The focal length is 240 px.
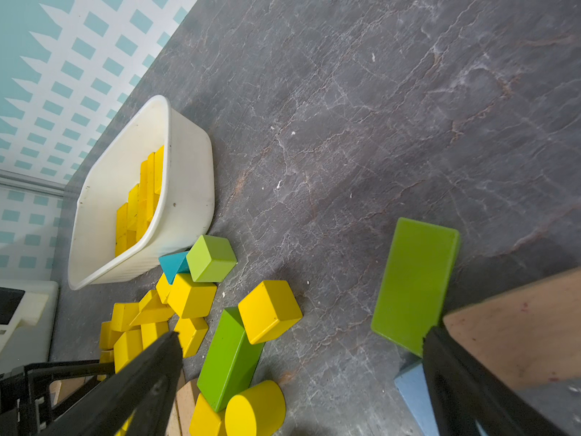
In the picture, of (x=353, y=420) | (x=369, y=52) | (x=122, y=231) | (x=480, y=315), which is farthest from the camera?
(x=122, y=231)

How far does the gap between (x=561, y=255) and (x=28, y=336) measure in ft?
2.562

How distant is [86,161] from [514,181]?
0.878m

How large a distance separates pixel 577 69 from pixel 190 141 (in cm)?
28.5

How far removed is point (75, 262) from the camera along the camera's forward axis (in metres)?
0.337

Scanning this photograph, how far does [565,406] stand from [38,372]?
40.0cm

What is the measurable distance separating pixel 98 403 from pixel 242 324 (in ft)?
0.412

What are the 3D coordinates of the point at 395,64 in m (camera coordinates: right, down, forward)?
(0.080, -0.108, 0.178)

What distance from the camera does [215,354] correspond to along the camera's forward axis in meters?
0.194

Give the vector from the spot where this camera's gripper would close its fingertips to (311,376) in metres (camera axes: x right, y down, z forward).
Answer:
(0.011, 0.056, 0.078)

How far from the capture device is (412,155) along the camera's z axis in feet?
0.522

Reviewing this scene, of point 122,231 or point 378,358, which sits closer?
point 378,358

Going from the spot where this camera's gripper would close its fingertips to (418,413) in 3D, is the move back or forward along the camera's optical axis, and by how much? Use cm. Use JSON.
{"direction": "forward", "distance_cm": 2.6}

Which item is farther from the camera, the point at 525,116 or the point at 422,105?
the point at 422,105

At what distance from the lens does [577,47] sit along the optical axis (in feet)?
0.390

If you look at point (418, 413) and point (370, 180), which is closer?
point (418, 413)

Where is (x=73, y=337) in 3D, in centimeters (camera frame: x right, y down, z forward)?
(-39.3, 20.2, 46.4)

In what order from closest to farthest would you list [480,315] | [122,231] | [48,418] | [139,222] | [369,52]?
1. [480,315]
2. [369,52]
3. [48,418]
4. [139,222]
5. [122,231]

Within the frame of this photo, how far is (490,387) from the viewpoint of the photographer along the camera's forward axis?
0.068 meters

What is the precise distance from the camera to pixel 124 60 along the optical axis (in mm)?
531

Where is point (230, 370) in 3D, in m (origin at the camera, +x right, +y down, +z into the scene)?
(-0.043, 0.102, 0.181)

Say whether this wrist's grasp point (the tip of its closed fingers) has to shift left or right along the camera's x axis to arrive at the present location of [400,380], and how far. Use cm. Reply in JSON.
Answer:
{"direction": "right", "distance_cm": 5.4}

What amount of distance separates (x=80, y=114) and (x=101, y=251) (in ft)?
1.469

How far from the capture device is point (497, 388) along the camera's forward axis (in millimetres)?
68

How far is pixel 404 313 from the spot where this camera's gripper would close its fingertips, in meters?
0.057

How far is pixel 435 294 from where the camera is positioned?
0.113 metres

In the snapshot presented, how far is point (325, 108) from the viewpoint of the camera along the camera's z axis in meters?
0.211
